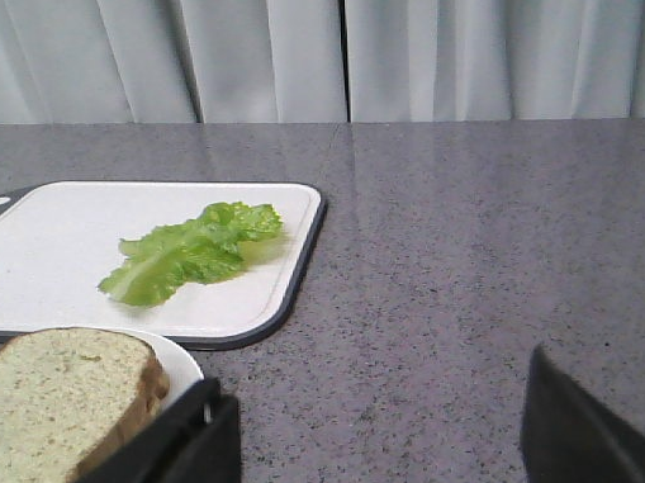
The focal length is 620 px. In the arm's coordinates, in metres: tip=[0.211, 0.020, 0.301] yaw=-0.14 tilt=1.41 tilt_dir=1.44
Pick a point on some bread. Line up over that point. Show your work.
Bread: at (62, 394)
Spot straight below the gripper: below the image
Error right in the image ≈ -0.179 m
Error up in the image ≈ 0.171 m
Image right, in the arm's axes = (cos(yaw), sin(yaw)) = (cos(-0.14), sin(-0.14)) = (0.990, -0.140)
Image up, in the arm's axes = (-sin(yaw), cos(yaw)) = (0.140, 0.990)
Move = error right · image right + error up · image up = -0.179 · (0.990, -0.140) + 0.171 · (0.140, 0.990) = (-0.153, 0.194) m
Goal = tip + move = (0.211, 0.020) + (-0.153, 0.194) = (0.058, 0.214) m
Length of the move = √((-0.153)² + 0.194²) = 0.247 m
Lined up before the move (within 0.02 m)? 0.247 ≥ 0.02, so no
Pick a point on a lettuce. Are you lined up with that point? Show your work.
Lettuce: at (195, 250)
Spot straight below the gripper: below the image
Error right in the image ≈ -0.152 m
Error up in the image ≈ 0.348 m
Image right, in the arm's axes = (cos(yaw), sin(yaw)) = (cos(-0.14), sin(-0.14)) = (0.990, -0.140)
Image up, in the arm's axes = (-sin(yaw), cos(yaw)) = (0.140, 0.990)
Move = error right · image right + error up · image up = -0.152 · (0.990, -0.140) + 0.348 · (0.140, 0.990) = (-0.102, 0.366) m
Goal = tip + move = (0.211, 0.020) + (-0.102, 0.366) = (0.109, 0.386) m
Length of the move = √((-0.102)² + 0.366²) = 0.380 m
Lined up (within 0.02 m)? 0.380 ≥ 0.02, so no
